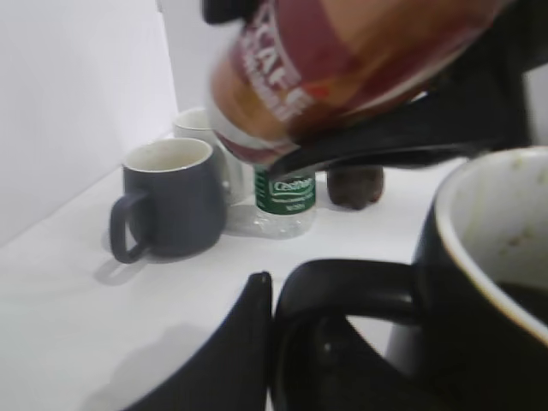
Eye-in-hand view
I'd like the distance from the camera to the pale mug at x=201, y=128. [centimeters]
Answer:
42.0 cm
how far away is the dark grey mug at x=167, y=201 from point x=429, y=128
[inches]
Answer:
9.7 in
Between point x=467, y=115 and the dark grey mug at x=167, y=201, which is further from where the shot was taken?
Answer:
the dark grey mug at x=167, y=201
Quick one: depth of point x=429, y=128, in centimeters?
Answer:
14.5 cm
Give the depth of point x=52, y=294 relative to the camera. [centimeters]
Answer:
33.7 cm
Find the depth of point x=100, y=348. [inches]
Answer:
11.2 in
